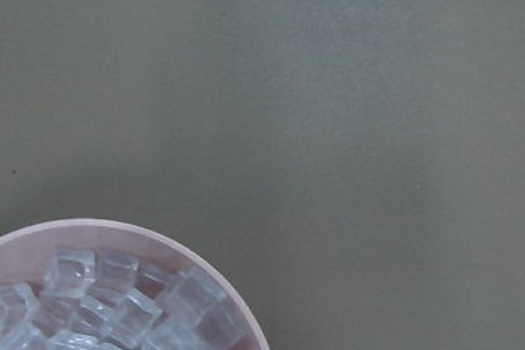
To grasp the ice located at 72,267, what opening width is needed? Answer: Probably around 3 centimetres.
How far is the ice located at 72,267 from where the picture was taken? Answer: 36 centimetres from the camera.
